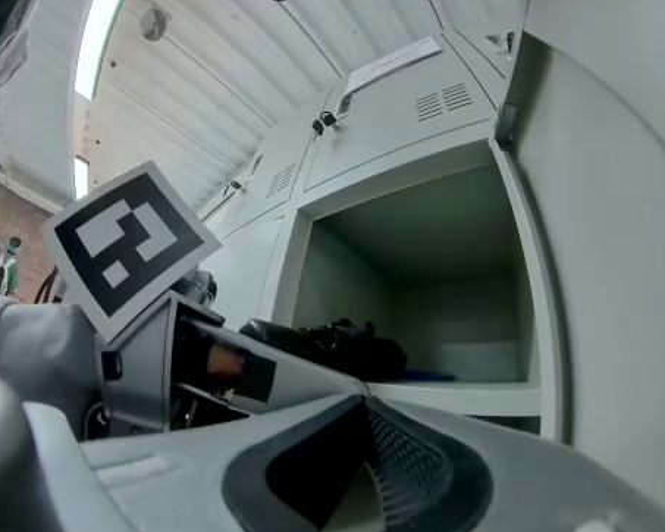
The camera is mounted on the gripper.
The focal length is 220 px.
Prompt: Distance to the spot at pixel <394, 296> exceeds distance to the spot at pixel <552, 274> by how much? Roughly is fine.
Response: 458 mm

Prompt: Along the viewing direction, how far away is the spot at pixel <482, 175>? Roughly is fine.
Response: 212 mm

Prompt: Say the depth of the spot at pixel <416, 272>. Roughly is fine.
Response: 472 mm

